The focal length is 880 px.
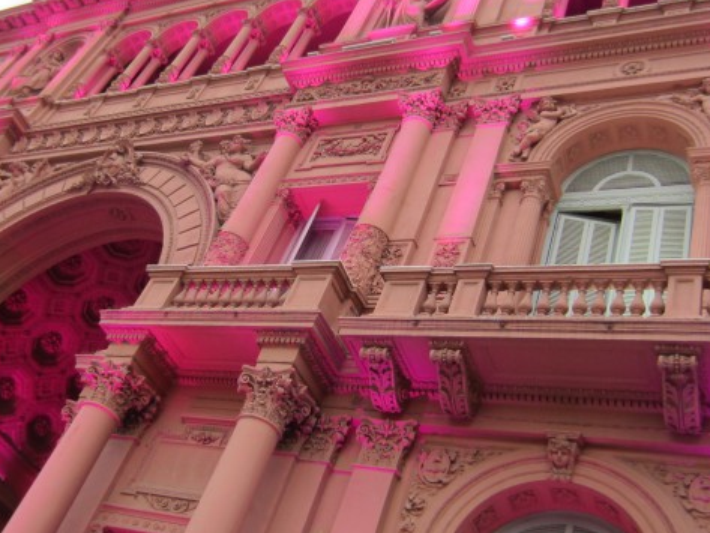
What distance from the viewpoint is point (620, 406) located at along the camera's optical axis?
10.1 metres

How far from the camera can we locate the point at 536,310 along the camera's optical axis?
1039cm

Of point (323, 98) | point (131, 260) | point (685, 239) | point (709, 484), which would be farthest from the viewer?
point (131, 260)

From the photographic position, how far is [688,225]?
12322 millimetres

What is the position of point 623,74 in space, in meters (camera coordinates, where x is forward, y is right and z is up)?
(14.25, 4.32, 3.10)

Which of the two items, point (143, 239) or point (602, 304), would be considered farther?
point (143, 239)

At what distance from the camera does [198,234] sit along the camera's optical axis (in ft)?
51.3

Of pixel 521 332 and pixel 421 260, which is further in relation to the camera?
pixel 421 260

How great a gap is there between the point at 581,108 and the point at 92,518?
9.62m

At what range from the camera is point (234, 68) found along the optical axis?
20.5 m

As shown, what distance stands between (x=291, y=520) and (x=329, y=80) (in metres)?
8.98

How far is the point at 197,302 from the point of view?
12895 mm

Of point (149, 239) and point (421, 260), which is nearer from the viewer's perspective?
point (421, 260)

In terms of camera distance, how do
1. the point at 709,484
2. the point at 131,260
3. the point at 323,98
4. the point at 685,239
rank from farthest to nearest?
the point at 131,260, the point at 323,98, the point at 685,239, the point at 709,484

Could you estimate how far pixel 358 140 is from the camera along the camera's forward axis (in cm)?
1565

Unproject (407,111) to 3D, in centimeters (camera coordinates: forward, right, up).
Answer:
(1494, 89, 263)

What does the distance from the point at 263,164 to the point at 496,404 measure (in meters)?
6.92

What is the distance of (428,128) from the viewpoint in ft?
48.1

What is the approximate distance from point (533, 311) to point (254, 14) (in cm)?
1398

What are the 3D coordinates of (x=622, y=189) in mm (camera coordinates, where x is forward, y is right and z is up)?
(13362, 4012, 1157)

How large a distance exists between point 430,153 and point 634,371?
5804 mm

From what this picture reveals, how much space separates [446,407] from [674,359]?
278cm

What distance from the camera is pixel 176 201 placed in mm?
16703
